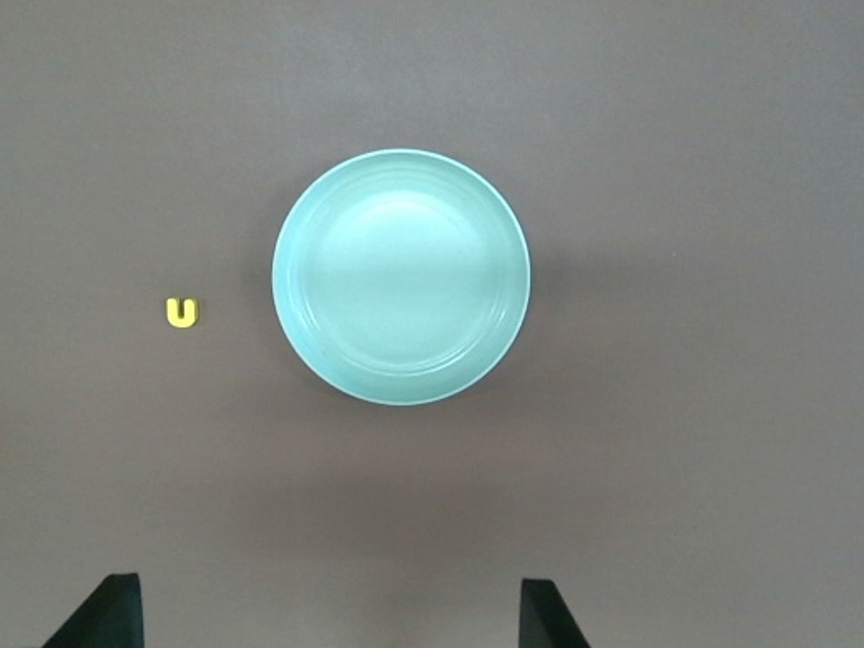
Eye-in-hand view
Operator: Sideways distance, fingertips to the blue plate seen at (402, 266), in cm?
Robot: 3.3 cm to the right, roughly.
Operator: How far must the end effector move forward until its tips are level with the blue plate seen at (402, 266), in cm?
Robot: It's 36.3 cm.
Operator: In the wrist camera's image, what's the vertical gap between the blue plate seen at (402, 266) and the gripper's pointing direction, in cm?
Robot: Estimate: 9.4 cm up.
